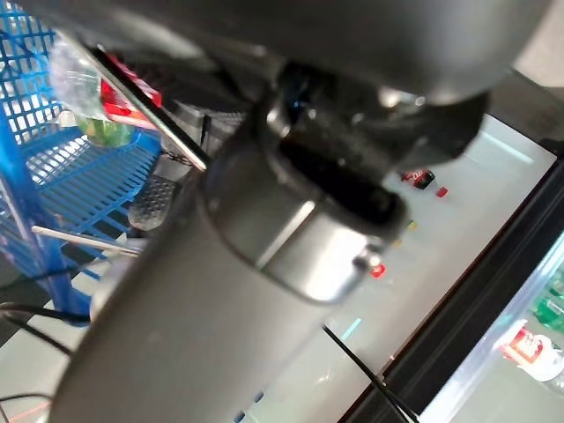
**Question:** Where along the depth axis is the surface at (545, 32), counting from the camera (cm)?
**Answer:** 73.8 centimetres

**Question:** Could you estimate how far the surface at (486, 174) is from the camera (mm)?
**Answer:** 751 millimetres

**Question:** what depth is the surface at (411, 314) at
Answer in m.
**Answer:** 0.677 metres

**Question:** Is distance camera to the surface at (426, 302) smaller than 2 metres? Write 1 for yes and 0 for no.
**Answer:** 1

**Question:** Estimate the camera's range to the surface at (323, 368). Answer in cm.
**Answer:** 68.1 centimetres

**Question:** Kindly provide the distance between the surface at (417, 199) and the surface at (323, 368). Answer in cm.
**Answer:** 53.0 centimetres

